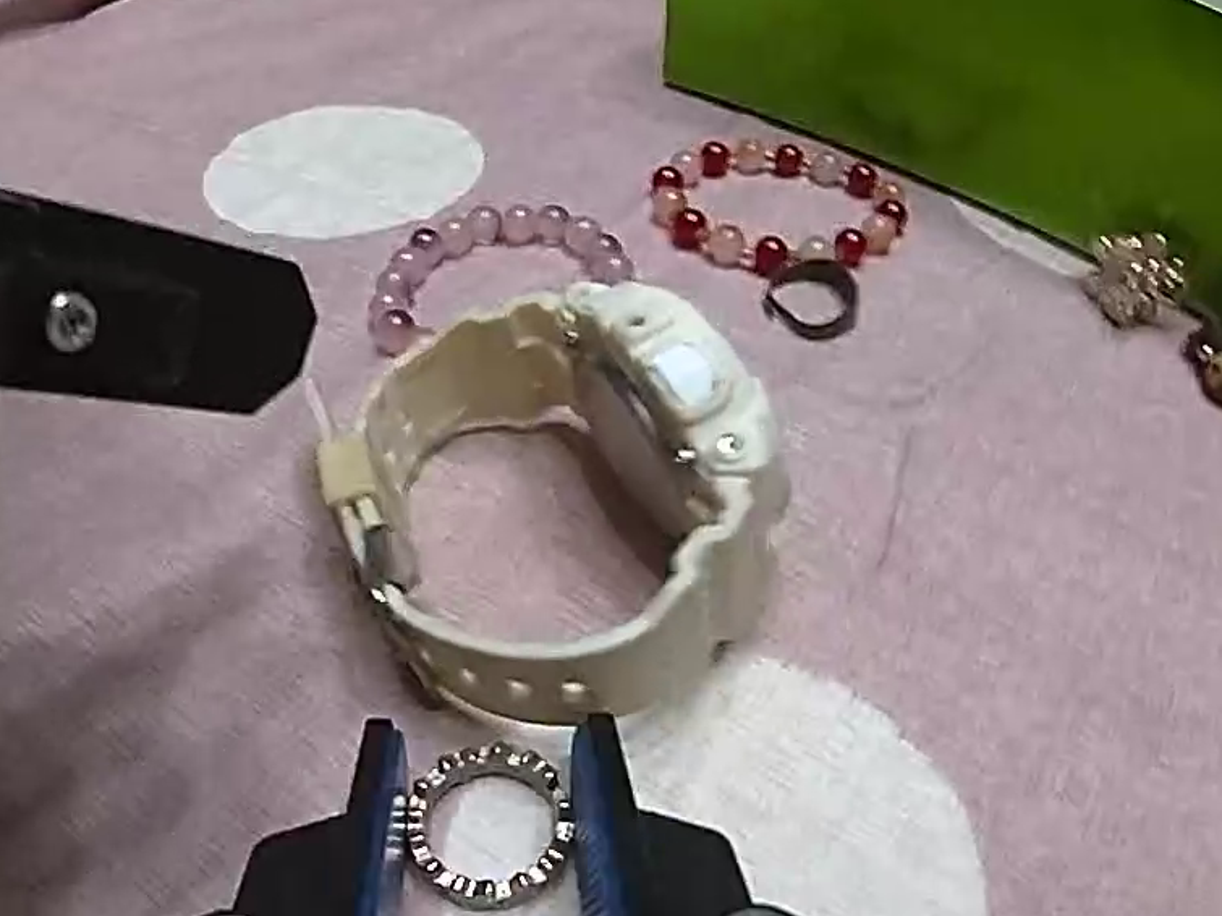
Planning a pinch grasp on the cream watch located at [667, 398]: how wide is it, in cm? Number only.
5.8
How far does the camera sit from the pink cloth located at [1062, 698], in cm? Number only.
13.4
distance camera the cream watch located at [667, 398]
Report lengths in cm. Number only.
12.4
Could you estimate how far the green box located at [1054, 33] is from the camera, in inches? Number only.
7.2
